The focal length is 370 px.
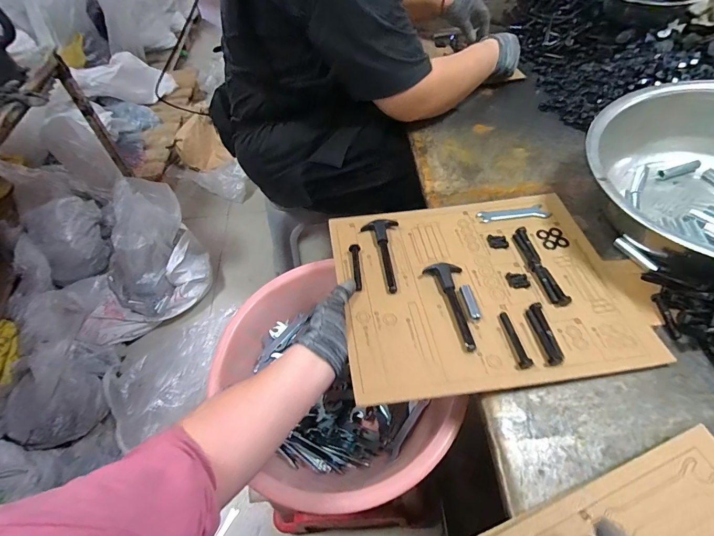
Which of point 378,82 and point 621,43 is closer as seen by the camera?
point 378,82

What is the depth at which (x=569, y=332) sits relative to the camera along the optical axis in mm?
467

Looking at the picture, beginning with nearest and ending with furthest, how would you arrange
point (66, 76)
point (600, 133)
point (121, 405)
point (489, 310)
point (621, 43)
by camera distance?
1. point (489, 310)
2. point (600, 133)
3. point (621, 43)
4. point (121, 405)
5. point (66, 76)

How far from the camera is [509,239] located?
1.843 ft

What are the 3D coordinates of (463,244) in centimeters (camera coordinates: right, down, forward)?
(16.2, -3.6, 56.4)

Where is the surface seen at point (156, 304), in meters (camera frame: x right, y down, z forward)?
(-0.708, 0.129, 1.315)

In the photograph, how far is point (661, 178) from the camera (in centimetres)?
62.2

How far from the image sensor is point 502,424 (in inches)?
16.22

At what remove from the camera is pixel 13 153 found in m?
1.456

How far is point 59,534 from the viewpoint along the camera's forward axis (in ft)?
0.615

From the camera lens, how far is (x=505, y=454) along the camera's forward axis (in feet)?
1.299

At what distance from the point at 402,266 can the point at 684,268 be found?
386 mm

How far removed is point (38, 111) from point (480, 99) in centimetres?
169.8

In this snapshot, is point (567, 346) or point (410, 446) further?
point (410, 446)

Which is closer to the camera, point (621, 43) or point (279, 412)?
point (279, 412)

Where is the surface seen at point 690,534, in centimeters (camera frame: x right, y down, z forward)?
(29.1, 23.2, 32.5)

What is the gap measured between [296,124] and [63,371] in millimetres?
958

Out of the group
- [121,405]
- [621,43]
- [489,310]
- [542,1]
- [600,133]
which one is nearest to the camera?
[489,310]

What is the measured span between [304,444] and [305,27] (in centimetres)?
71.6

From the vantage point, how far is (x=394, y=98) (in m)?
0.723

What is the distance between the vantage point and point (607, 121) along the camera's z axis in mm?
564

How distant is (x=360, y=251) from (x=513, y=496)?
342 mm

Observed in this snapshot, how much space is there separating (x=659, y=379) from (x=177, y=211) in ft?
4.360
